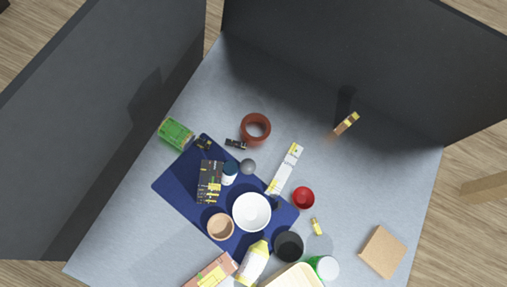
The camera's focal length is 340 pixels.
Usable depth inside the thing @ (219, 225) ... 1.0in
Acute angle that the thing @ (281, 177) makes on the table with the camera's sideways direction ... 61 deg
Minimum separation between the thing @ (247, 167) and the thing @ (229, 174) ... 1.0in
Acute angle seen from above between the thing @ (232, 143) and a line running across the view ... 12 deg
